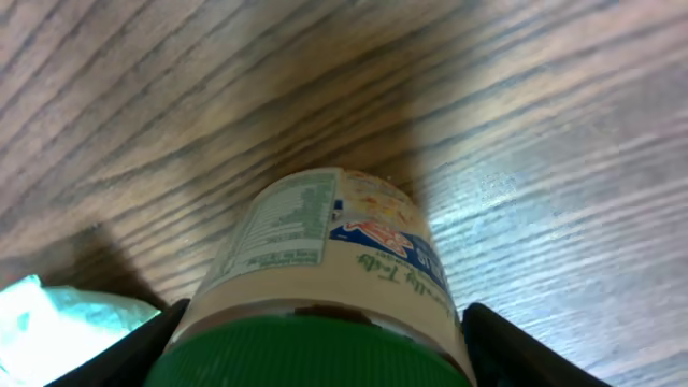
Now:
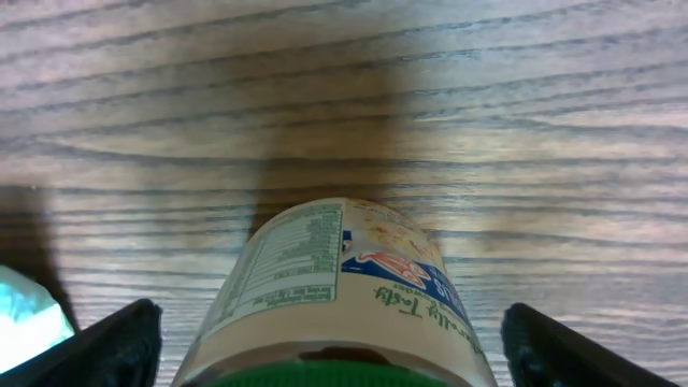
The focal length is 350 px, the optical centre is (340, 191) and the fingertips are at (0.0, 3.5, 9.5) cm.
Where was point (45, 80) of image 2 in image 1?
[54, 134]
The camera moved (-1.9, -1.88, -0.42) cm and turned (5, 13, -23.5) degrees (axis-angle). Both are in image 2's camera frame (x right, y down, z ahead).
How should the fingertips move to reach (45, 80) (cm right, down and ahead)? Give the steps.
Match in image 1: (54, 134)
Lens distortion: small
Corrected for the turn = (54, 134) rotated by (-5, -13, 23.5) degrees = (-41, 5)
Disparity in x = -41 - 45 = -86 px
Pixels from centre = -41 - 340 = -381 px
Depth = (focal length · move right - pixels from centre · move ahead) / disparity = (350 · (-1.9) - (-381) · (-0.42)) / (-86) = (-665 - 160.02) / (-86) = -825.02 / (-86) = 9.6 cm
Right of the camera = (x - centre x) · depth / focal length = (45 - 340) · 9.6 / 350 = -8.1 cm
Down from the camera = (y - centre y) · depth / focal length = (80 - 191) · 9.6 / 350 = -3.0 cm
Offset = (right, down, depth) - fingertips = (-8.1, -3.0, 9.6) - (0.0, 3.5, 9.5) = (-8.1, -6.5, 0.1) cm
Between the fingers? no
